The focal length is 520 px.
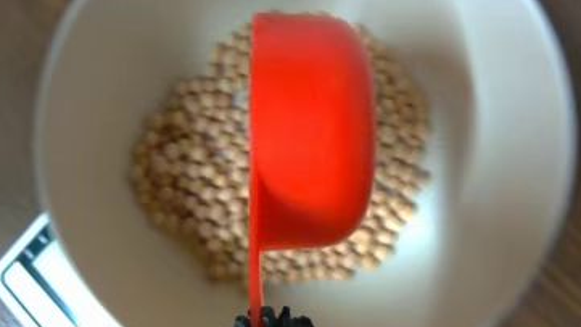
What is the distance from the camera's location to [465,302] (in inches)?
6.94

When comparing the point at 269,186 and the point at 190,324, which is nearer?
the point at 269,186

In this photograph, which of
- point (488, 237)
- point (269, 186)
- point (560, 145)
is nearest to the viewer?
point (269, 186)

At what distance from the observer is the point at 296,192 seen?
0.112m

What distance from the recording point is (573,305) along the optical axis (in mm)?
253

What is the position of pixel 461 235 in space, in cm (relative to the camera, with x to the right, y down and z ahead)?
(6.4, 2.8, 20.3)

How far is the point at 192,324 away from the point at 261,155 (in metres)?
0.098

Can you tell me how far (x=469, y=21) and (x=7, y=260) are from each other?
232 mm

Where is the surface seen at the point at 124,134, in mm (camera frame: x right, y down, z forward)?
(-66, -12, 204)

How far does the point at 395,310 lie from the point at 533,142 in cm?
7.7

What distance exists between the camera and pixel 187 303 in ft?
0.631

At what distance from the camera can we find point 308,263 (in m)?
0.218

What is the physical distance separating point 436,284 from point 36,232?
0.186 m

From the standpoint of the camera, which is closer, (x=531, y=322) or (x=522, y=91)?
(x=522, y=91)

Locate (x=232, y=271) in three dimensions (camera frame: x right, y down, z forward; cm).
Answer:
(-2.4, 4.5, 21.5)

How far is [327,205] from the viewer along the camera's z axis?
0.378 feet

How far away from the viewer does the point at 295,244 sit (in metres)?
0.118

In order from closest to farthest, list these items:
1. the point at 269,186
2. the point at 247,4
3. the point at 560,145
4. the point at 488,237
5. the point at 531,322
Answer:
the point at 269,186 < the point at 560,145 < the point at 488,237 < the point at 247,4 < the point at 531,322

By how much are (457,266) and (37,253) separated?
7.53 inches

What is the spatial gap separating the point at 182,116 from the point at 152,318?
0.088 metres

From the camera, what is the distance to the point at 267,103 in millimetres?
112

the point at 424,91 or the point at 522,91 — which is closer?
the point at 522,91

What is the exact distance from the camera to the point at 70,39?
17.0 centimetres
